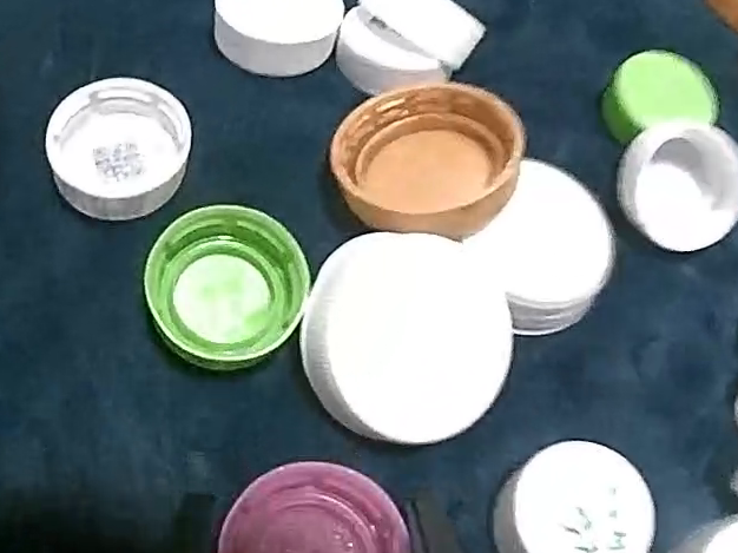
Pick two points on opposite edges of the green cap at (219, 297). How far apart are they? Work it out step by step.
Actual size ≈ 3.2 cm
Endpoints: (197, 366), (249, 207)
Size in pixels = √((249 - 197)² + (366 - 207)²) = 167 px
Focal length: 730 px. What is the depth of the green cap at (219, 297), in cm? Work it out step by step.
Depth = focal length × actual size / size in pixels = 730 × 3.2 / 167 = 14.0 cm
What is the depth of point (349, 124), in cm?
14.7
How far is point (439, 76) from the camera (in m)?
0.157
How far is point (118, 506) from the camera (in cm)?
11.8
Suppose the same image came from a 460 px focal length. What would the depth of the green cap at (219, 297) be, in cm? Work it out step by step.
Depth = focal length × actual size / size in pixels = 460 × 3.2 / 167 = 8.8 cm
